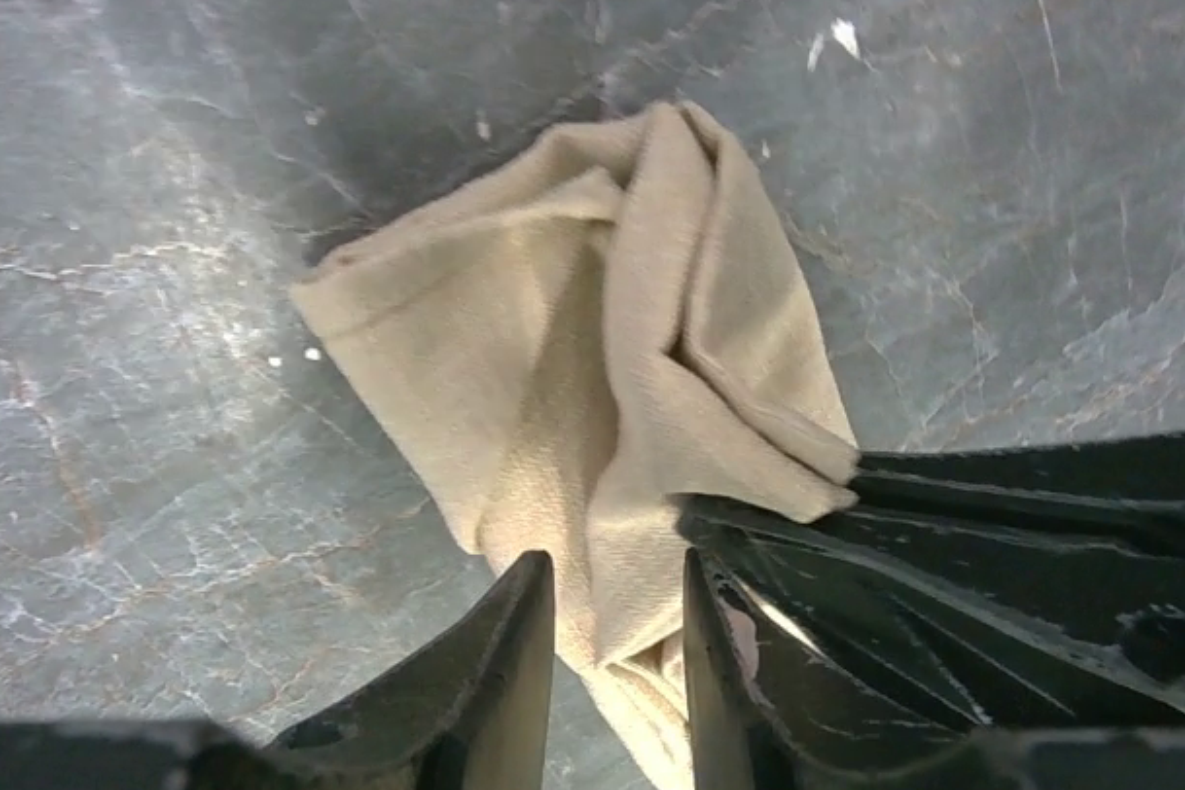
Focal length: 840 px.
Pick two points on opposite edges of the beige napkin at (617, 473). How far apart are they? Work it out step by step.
True span ~ 8.3 cm
Edges: (491, 561), (820, 333)
Apparent span = sqrt((820 - 491)**2 + (561 - 333)**2) = 400 px
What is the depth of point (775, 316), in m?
0.160
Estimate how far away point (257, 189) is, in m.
0.153
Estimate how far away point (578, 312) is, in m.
0.148
